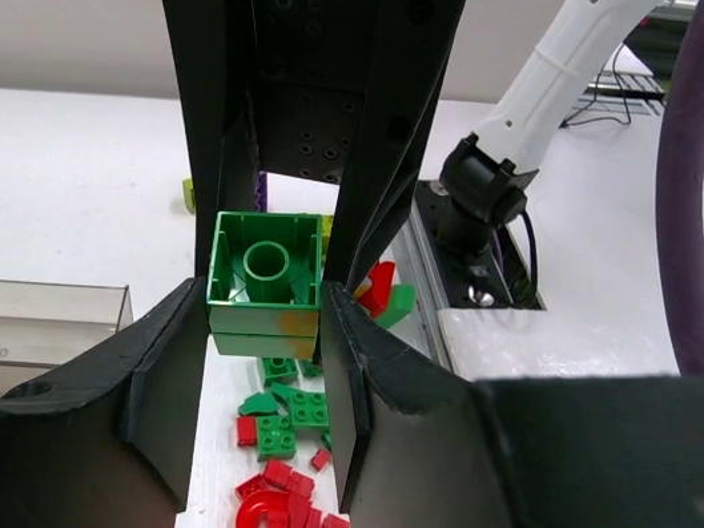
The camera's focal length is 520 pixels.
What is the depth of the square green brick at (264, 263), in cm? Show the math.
Real size: about 3.6 cm
Edges: (262, 334), (266, 214)
Size in the image = sqrt((266 - 262)^2 + (334 - 214)^2) = 120 px
Depth = focal length * real size / size in the image = 520 * 3.6 / 120 = 15.6 cm
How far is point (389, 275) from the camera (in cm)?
54.1
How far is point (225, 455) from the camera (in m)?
0.438
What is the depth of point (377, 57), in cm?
14.2
